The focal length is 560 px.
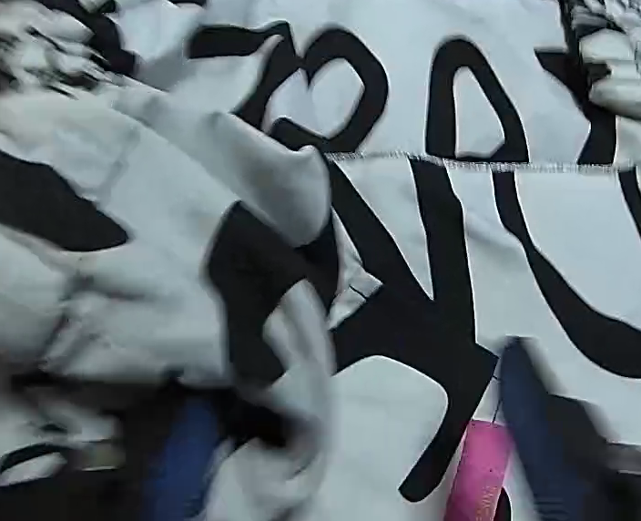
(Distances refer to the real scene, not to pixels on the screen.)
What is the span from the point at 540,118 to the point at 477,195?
0.161ft

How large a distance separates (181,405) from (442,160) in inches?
5.07

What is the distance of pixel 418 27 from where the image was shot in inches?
8.32

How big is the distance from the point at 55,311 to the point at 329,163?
11.4 centimetres

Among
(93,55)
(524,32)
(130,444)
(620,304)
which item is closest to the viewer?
(130,444)

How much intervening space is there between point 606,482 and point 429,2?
207mm

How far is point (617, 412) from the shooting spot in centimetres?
15.0

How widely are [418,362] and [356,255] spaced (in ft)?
0.12

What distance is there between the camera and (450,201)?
178mm

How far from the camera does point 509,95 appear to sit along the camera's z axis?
0.20 meters

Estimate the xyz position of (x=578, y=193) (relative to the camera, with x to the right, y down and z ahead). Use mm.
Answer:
(94, -23, 188)

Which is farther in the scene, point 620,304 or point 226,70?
point 620,304

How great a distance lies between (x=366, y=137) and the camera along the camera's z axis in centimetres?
18.7

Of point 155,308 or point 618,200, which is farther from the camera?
point 618,200

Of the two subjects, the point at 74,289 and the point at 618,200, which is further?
the point at 618,200

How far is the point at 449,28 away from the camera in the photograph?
8.34 inches

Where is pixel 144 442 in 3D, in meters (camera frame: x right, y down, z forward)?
(-0.028, 0.029, 0.082)

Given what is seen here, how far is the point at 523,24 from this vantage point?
21.3 centimetres

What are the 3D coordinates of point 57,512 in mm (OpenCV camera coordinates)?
(-36, 35, 65)

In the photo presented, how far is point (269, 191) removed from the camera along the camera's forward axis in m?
0.13

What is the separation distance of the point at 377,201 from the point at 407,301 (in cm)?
3.3

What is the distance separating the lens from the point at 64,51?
109mm

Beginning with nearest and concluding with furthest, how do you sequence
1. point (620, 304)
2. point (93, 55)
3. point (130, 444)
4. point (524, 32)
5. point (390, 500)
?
point (130, 444), point (93, 55), point (390, 500), point (620, 304), point (524, 32)
